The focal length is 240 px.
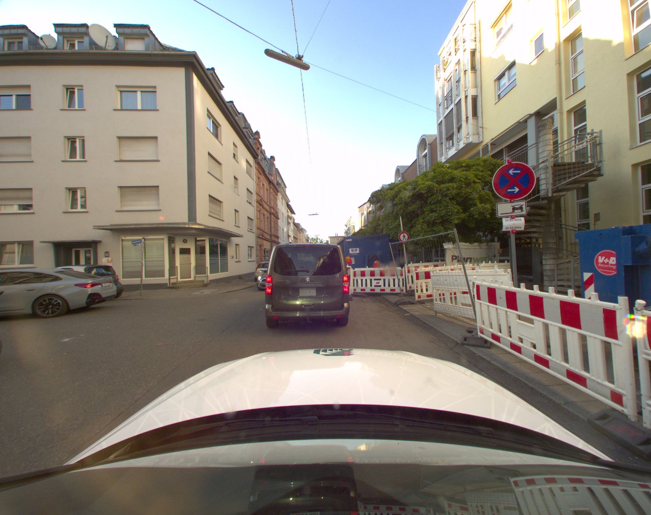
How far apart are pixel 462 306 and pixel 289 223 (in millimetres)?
49336

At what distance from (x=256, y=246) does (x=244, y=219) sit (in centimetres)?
419

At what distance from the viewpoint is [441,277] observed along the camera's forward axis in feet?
19.3

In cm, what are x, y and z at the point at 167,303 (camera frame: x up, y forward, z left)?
(-179, 927, 617)

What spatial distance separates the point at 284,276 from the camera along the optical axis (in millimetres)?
5073

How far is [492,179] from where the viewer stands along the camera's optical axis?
396 cm

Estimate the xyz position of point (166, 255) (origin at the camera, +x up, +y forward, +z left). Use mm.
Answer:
(10, 13388, 8983)

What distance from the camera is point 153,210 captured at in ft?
44.2

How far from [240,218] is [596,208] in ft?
70.0

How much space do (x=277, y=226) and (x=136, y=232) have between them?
24.0 m

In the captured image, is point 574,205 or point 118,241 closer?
point 574,205

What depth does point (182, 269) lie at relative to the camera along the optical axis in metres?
14.5

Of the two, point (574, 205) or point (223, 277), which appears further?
point (223, 277)

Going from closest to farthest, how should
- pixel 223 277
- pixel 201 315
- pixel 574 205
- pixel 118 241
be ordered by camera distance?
pixel 201 315 → pixel 574 205 → pixel 118 241 → pixel 223 277

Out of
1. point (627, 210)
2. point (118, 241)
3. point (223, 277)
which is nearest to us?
point (627, 210)

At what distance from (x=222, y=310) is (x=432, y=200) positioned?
7975mm

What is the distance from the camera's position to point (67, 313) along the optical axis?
23.9 ft

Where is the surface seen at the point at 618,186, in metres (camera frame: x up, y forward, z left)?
(2.25, 7.97, -9.44)

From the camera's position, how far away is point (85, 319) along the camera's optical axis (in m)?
6.85

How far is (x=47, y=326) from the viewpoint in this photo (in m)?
6.26

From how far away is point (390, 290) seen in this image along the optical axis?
961 cm

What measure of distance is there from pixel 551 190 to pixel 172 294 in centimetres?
1567

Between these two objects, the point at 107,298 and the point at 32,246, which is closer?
the point at 107,298
